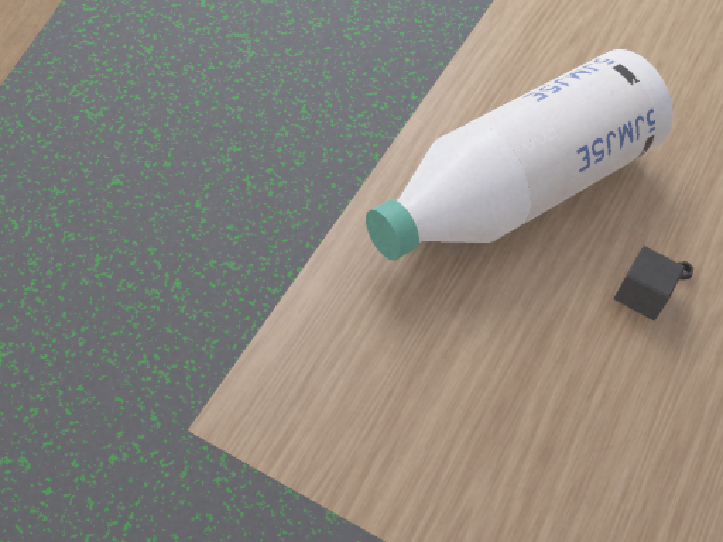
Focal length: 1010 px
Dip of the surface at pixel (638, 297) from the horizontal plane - 90 degrees
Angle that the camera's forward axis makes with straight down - 34 degrees
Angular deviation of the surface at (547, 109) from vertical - 83 degrees
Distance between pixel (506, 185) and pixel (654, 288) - 10 cm
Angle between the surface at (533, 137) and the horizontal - 13 degrees
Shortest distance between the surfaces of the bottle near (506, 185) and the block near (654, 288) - 5 cm
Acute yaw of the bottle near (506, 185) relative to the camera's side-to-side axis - 36 degrees
